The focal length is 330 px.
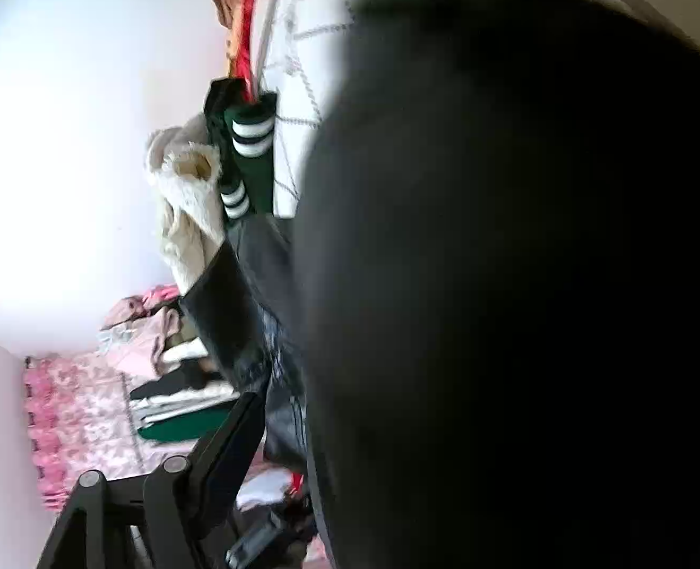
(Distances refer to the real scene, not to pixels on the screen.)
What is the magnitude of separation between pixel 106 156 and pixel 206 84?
445 mm

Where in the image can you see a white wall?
[76, 162]

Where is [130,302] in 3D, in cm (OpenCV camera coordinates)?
(-122.2, 7.4, 152.5)

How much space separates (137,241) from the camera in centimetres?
127.3

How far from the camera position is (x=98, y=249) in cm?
116.8

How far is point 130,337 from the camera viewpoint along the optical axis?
1.591m

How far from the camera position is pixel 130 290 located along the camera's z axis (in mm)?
1474

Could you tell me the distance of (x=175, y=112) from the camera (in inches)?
35.92

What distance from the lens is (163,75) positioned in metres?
0.771

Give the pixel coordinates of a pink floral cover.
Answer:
(81, 412)

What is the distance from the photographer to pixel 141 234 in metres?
1.257

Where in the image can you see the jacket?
[241,296]

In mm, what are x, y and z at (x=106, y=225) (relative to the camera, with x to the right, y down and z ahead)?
(-1044, -278, 1106)

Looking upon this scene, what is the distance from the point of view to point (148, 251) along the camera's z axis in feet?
4.461

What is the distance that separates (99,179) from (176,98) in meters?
0.427
